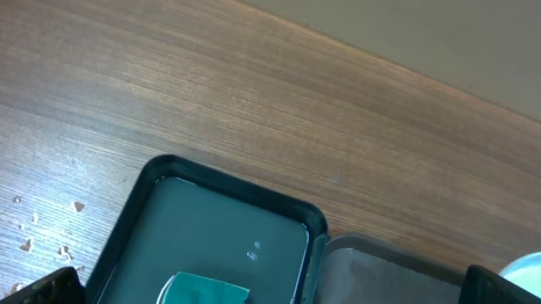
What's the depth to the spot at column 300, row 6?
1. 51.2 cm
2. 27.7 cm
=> 1. 51.2 cm
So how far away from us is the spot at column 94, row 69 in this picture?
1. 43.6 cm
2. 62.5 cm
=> 1. 43.6 cm
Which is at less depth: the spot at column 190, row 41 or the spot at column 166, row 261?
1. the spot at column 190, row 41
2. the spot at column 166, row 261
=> 2. the spot at column 166, row 261
